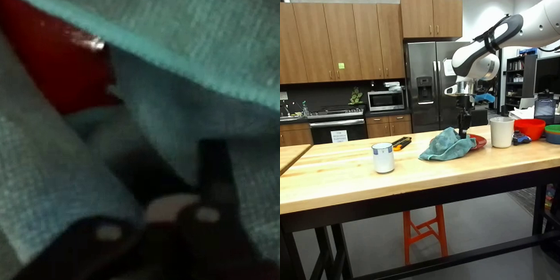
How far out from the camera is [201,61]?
6.33 inches

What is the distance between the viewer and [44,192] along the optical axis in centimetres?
16.7

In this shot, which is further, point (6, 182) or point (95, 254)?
point (6, 182)

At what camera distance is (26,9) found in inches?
7.65

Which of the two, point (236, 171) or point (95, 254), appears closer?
point (95, 254)

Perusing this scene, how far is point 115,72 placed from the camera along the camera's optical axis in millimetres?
201

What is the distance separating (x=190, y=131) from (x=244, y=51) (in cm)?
3.0

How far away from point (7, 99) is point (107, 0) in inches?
1.50

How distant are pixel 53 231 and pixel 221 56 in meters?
0.060

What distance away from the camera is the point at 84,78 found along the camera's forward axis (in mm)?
208

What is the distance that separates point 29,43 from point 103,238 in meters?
0.100

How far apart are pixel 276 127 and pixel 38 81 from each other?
0.079 meters

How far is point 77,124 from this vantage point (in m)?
0.209

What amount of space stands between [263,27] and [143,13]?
3.0 cm

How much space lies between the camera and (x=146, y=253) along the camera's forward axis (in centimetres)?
12.1

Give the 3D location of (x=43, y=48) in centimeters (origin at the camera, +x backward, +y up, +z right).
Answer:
(-20.1, 2.8, -2.9)

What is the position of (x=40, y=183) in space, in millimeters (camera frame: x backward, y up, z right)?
(-168, -11, -25)

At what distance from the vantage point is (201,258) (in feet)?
0.357

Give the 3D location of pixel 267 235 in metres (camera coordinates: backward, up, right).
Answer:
(-0.158, -0.023, 0.031)

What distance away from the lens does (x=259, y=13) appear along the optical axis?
6.30 inches

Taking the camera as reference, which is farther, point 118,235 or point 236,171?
point 236,171
